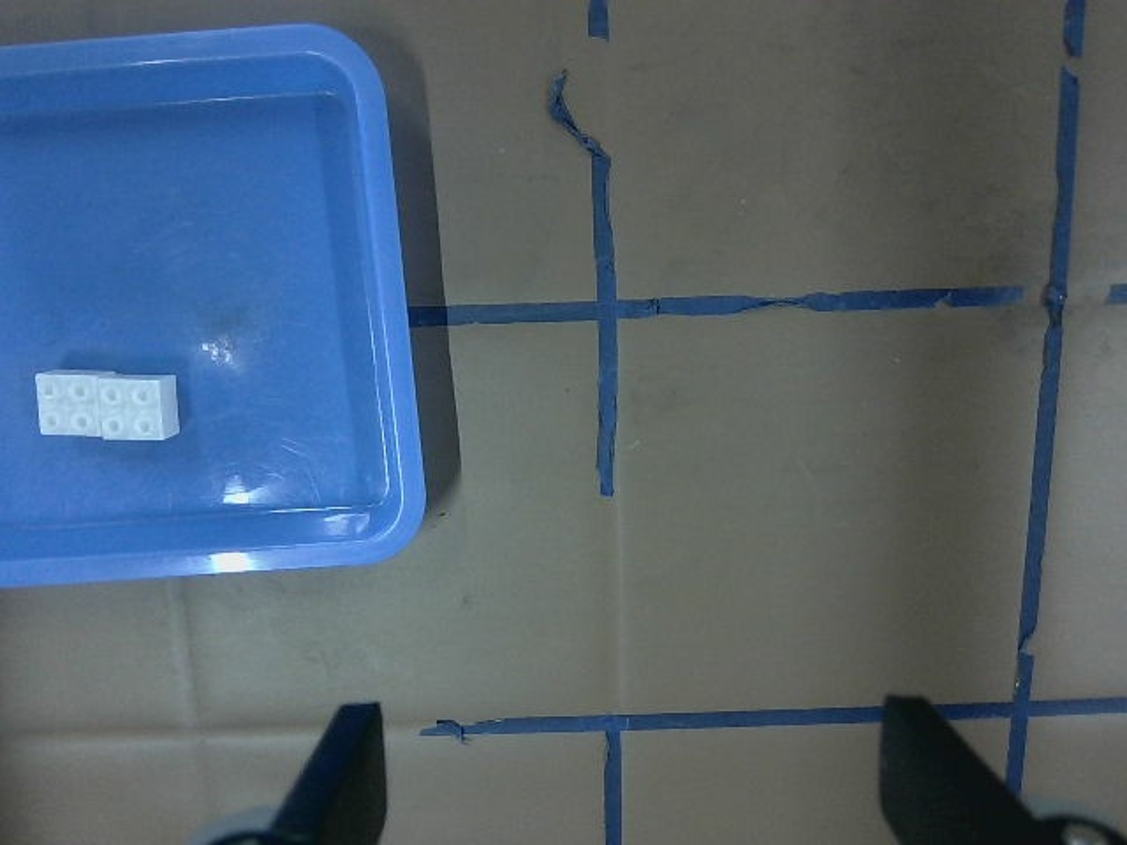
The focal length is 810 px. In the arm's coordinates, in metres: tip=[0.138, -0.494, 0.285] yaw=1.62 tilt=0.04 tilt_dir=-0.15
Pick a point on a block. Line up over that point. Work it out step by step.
Block: at (138, 404)
Going straight down, the gripper lands at: (594, 461)
Gap right in the image: about -0.234 m
Gap up in the image: about 0.039 m
Image right, in the arm's axes = (cos(yaw), sin(yaw)) = (cos(1.62), sin(1.62)) = (-0.049, 0.999)
Image up, in the arm's axes = (-sin(yaw), cos(yaw)) = (-0.999, -0.049)
Move = gap right * image right + gap up * image up = -0.234 * (-0.049, 0.999) + 0.039 * (-0.999, -0.049) = (-0.027, -0.236) m
New position = tip + move = (0.138, -0.494) + (-0.027, -0.236) = (0.111, -0.730) m
Distance to move = sqrt((-0.027)^2 + (-0.236)^2) = 0.238 m
Lined up to begin with (within 0.02 m)? 0.238 >= 0.02, so no
